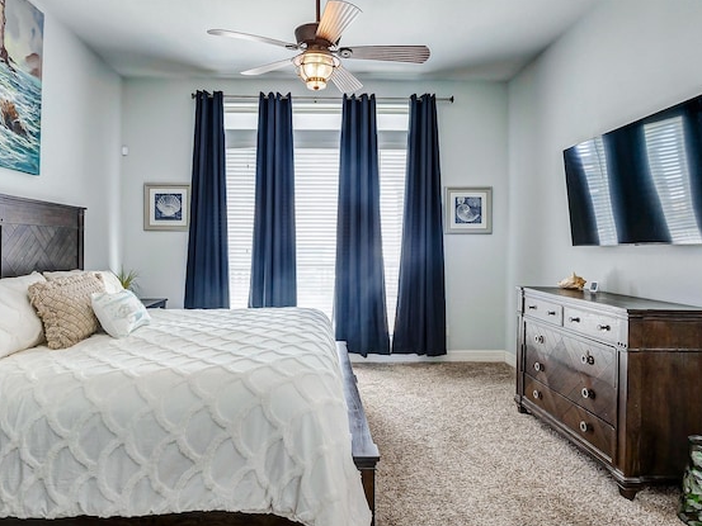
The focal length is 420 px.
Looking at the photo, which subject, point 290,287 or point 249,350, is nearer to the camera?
point 249,350

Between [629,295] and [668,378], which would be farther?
[629,295]

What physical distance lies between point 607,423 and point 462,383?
1.66 m

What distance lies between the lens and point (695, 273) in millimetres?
2403

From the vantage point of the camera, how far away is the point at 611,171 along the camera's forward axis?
9.44 feet

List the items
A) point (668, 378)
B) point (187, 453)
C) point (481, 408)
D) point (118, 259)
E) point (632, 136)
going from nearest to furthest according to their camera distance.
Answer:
point (187, 453), point (668, 378), point (632, 136), point (481, 408), point (118, 259)

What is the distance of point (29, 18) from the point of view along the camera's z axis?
9.69ft

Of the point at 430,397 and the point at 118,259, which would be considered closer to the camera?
the point at 430,397

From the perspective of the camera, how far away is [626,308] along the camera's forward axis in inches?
86.0

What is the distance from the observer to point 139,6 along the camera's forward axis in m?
3.16

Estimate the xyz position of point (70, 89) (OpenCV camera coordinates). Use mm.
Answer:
(-2385, -1476, 3491)

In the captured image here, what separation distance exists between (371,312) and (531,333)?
1712mm

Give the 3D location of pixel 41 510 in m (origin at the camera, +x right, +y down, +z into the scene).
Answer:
(-1.06, 0.84, 1.39)

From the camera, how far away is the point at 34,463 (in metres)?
1.40

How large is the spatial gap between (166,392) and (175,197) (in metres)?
3.41

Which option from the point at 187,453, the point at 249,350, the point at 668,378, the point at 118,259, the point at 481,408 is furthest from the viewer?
the point at 118,259

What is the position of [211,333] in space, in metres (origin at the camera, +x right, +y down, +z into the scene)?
(-0.73, 0.37, 2.18)

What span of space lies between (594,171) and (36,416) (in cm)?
344

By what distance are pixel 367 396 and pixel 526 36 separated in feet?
11.0

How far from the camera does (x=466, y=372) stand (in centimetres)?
425

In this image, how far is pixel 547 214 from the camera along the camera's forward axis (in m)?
3.96

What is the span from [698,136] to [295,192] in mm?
3288

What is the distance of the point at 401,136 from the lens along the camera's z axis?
4.67 m
